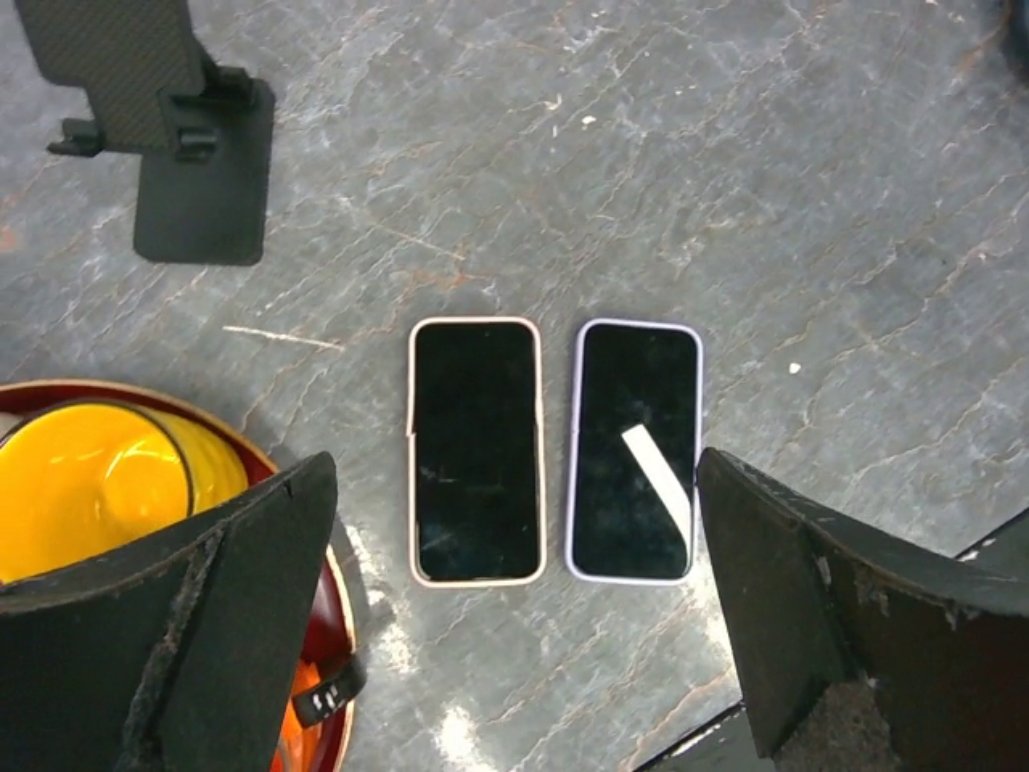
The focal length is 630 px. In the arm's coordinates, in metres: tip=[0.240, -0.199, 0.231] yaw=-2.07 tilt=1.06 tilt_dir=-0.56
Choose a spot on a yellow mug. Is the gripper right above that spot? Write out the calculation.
Yellow mug: at (98, 475)
Going straight down, the gripper lands at: (487, 487)
Gap right in the image ≈ -0.203 m
Gap up in the image ≈ 0.007 m
Image right, in the arm's axes = (cos(yaw), sin(yaw)) = (cos(-2.07), sin(-2.07)) = (-0.479, -0.878)
Image up, in the arm's axes = (-sin(yaw), cos(yaw)) = (0.878, -0.479)
Move = gap right × image right + gap up × image up = -0.203 × (-0.479, -0.878) + 0.007 × (0.878, -0.479) = (0.103, 0.175) m
Goal = tip + move = (0.240, -0.199) + (0.103, 0.175) = (0.343, -0.024) m
Distance to move = √(0.103² + 0.175²) = 0.203 m
Lined up (within 0.02 m)? 0.203 ≥ 0.02, so no
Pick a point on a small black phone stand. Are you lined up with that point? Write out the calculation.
Small black phone stand: at (219, 108)
Going straight down, the gripper lands at: (487, 487)
Gap right in the image ≈ -0.159 m
Gap up in the image ≈ 0.222 m
Image right, in the arm's axes = (cos(yaw), sin(yaw)) = (cos(-2.07), sin(-2.07)) = (-0.479, -0.878)
Image up, in the arm's axes = (-sin(yaw), cos(yaw)) = (0.878, -0.479)
Move = gap right × image right + gap up × image up = -0.159 × (-0.479, -0.878) + 0.222 × (0.878, -0.479) = (0.271, 0.033) m
Goal = tip + move = (0.240, -0.199) + (0.271, 0.033) = (0.511, -0.166) m
Distance to move = √(0.271² + 0.033²) = 0.273 m
Lined up (within 0.02 m)? 0.273 ≥ 0.02, so no
